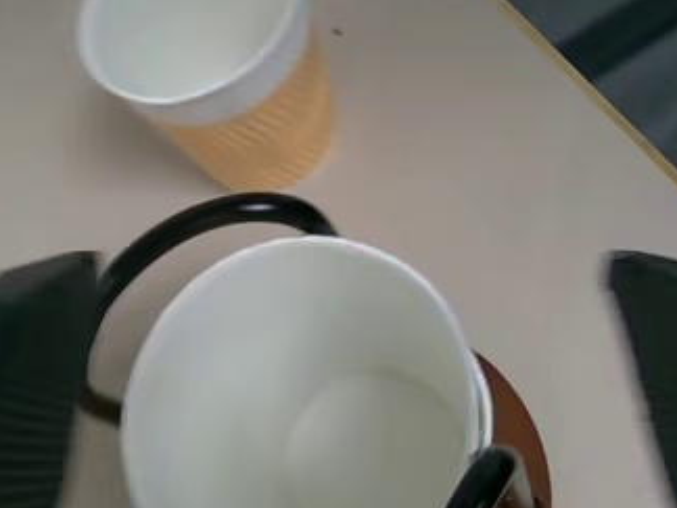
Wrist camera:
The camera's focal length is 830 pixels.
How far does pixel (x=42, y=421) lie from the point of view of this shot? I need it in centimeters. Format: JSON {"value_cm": 8.4}
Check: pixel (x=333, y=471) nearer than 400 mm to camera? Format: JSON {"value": true}
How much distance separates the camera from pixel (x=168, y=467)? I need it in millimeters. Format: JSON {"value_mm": 189}
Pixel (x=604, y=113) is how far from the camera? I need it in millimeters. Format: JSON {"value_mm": 284}
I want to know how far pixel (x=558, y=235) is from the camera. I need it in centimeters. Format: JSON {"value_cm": 27.3}
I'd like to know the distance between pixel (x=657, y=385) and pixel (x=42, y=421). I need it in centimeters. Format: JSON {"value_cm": 7.0}
